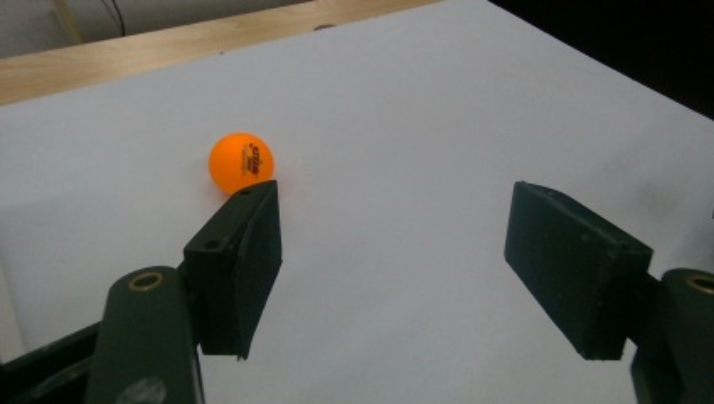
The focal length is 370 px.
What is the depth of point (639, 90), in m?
0.41
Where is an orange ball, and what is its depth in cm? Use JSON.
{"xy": [239, 162], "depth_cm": 21.5}
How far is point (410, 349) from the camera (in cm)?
19.6
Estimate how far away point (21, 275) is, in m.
0.19
